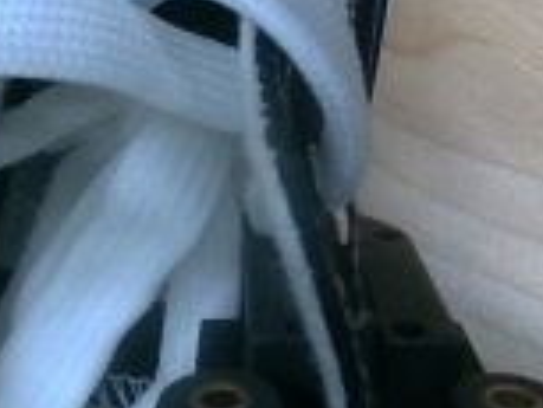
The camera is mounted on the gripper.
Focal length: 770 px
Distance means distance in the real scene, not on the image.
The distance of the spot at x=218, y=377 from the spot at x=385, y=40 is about 10.4 cm.
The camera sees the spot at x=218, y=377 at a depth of 7.7 cm.
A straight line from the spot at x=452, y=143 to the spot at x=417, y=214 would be 1.7 cm long.
